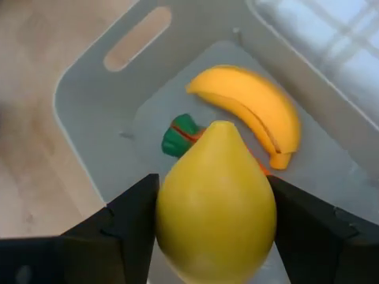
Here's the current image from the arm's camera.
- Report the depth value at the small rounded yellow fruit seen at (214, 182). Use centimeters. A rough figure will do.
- The small rounded yellow fruit seen at (214, 182) sits about 8 cm away.
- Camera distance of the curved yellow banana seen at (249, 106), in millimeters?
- Estimated at 166 mm.
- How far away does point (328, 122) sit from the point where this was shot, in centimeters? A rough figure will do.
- Roughly 16 cm from the viewpoint.
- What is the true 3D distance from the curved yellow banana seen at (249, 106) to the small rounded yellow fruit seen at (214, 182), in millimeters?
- I get 99 mm.
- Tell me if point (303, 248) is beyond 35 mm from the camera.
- Yes
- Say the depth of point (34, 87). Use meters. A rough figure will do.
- I'd say 0.28 m.
